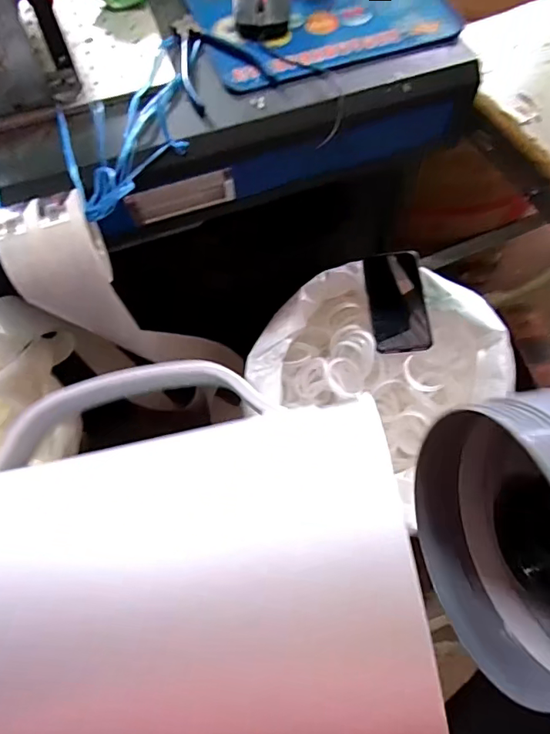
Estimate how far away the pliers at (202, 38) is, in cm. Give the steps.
Edges: (173, 27), (276, 84)
Real span across the view: about 11.5 cm
Span in pixels = sqrt((276 - 173)^2 + (84 - 27)^2) = 118 px
Focal length: about 490 px
Depth = focal length * real span / span in pixels = 490 * 11.5 / 118 = 47.8 cm
